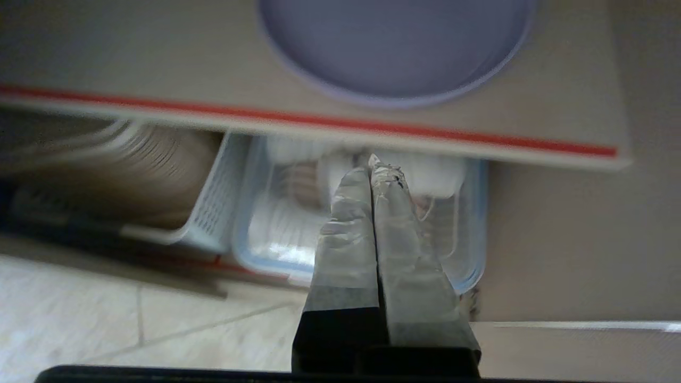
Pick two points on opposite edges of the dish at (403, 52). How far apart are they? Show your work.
Actual span ~ 16.3 cm
Edge pixels: (282, 52), (515, 52)
Span in the image = 515 - 282 = 233 px
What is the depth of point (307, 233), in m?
0.418
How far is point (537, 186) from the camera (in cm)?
32.9
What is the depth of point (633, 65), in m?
0.223
